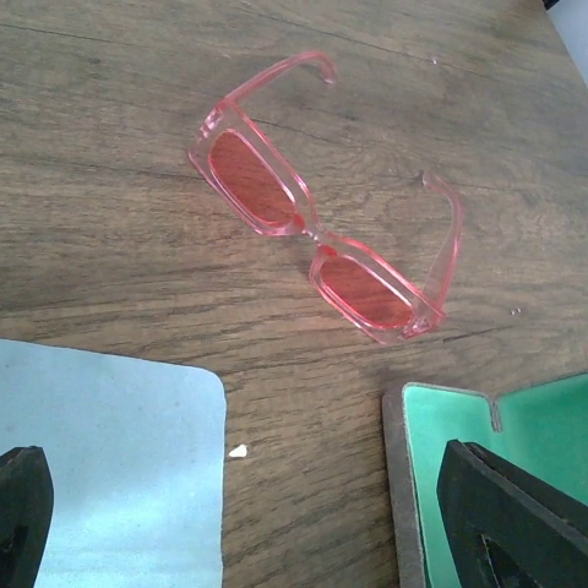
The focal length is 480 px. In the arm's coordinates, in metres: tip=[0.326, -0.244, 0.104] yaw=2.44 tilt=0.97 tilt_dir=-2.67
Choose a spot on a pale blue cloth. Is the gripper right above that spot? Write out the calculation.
Pale blue cloth: pixel (130, 429)
Spot straight below the gripper: (118, 494)
Error right in the image ≈ 0.003 m
Error up in the image ≈ 0.023 m
Image right, in the arm's axes = (cos(yaw), sin(yaw)) = (cos(2.44), sin(2.44)) = (-0.764, 0.645)
Image up, in the arm's axes = (-sin(yaw), cos(yaw)) = (-0.645, -0.764)
Move = error right × image right + error up × image up = 0.003 × (-0.764, 0.645) + 0.023 × (-0.645, -0.764) = (-0.017, -0.016) m
Goal = tip + move = (0.326, -0.244) + (-0.017, -0.016) = (0.309, -0.260) m
Distance to move = √((-0.017)² + (-0.016)²) = 0.023 m
Lined up (within 0.02 m)? 0.023 ≥ 0.02, so no
